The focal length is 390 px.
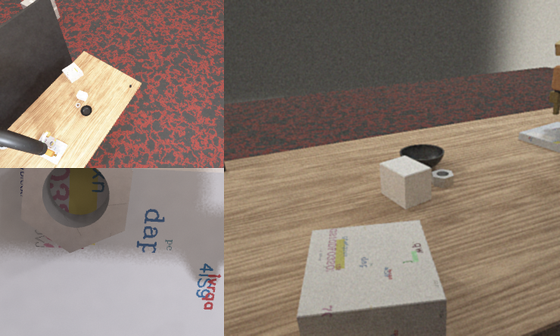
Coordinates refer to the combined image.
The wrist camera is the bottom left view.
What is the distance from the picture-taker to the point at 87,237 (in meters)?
0.145

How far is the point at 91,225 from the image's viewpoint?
0.472ft

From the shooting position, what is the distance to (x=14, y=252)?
168 mm

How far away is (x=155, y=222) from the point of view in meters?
0.165

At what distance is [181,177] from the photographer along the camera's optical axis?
15.9 centimetres

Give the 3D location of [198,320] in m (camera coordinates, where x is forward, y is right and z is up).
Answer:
(0.180, 0.039, -0.031)

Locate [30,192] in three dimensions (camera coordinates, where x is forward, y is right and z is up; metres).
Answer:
(0.139, -0.029, 0.021)

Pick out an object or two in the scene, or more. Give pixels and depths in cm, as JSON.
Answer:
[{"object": "book", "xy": [101, 292], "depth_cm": 17.5}, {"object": "nut", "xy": [61, 220], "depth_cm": 14.8}]

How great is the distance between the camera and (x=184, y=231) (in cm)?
16.6

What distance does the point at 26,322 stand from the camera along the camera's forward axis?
0.179 meters

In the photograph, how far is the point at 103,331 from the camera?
0.181m
